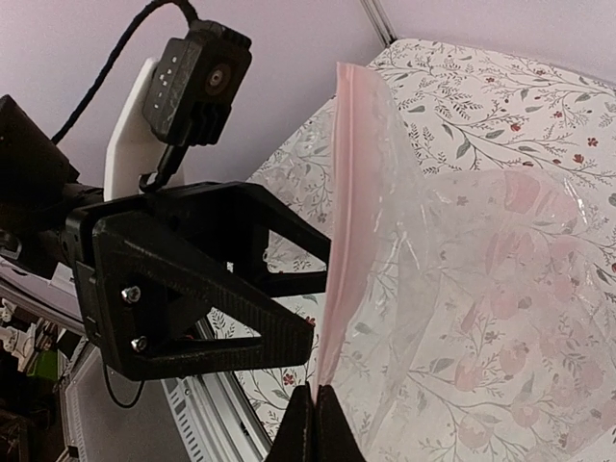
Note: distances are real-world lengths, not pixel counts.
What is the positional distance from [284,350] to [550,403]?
0.954 feet

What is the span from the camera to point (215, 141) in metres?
0.14

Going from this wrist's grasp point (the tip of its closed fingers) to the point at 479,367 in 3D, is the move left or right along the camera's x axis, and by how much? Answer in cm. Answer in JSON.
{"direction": "right", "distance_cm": 16.9}

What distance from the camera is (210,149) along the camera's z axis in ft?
2.08

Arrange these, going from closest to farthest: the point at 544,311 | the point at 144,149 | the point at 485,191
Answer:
the point at 144,149
the point at 544,311
the point at 485,191

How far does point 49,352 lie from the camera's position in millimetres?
910

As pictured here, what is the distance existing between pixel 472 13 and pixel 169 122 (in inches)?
24.55

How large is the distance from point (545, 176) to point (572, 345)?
0.21 meters

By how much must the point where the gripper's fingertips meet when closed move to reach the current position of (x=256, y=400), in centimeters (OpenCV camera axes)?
(-7.0, 17.1, 29.1)

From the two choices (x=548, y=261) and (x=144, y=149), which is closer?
(x=144, y=149)

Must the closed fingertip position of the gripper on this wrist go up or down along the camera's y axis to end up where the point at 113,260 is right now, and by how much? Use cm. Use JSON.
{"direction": "up", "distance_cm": 4.2}

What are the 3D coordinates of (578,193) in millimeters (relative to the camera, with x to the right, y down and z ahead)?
(322, -42, 298)

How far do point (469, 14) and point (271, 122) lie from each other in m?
0.47

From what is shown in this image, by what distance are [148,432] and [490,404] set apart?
0.52 meters

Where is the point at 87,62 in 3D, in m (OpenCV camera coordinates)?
(-0.382, -0.287, 0.424)

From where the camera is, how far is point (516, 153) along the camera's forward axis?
0.37 metres

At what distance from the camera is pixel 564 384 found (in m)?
0.22

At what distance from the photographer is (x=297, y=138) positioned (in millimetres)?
645

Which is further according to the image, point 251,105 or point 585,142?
point 251,105

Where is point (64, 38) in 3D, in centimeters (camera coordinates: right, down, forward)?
(-41.3, -32.1, 38.2)

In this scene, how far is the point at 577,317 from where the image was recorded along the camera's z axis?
0.799 ft

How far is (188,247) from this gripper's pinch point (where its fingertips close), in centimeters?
6.3

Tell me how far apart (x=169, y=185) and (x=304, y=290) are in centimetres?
9.0

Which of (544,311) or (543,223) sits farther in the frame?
(543,223)

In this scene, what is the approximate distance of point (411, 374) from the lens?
31.0 centimetres

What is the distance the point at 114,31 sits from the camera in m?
0.42

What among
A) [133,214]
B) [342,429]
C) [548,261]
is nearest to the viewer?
[342,429]
